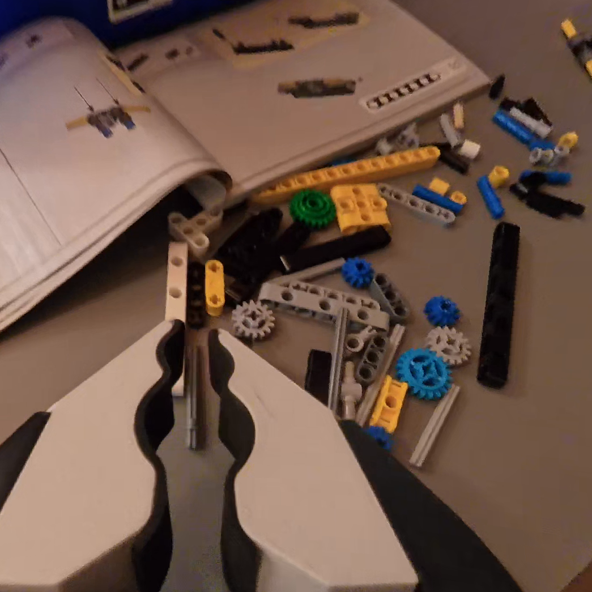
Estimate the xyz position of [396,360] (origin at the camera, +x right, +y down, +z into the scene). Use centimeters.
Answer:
(3.8, 2.8, 19.5)

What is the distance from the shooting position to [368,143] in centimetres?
26.4

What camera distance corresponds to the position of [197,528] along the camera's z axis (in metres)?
0.143

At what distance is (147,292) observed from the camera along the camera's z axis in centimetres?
19.0

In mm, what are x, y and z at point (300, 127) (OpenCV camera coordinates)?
(-2, -82, 256)

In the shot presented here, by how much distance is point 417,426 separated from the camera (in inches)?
7.28

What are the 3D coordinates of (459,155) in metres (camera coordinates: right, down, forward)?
(0.079, -0.069, 0.279)

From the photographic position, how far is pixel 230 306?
0.636 feet

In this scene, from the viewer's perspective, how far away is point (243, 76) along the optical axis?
272 mm

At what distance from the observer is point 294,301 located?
196 millimetres

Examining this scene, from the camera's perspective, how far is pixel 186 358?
0.570 feet

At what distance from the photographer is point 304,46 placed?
300mm
